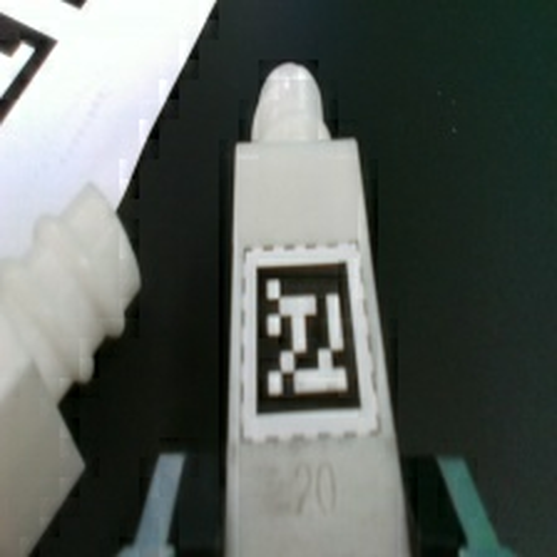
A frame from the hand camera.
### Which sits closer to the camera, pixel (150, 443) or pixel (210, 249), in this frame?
Pixel (150, 443)

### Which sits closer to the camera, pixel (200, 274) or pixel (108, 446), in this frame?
Pixel (108, 446)

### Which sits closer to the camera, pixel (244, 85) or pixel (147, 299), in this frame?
Pixel (147, 299)

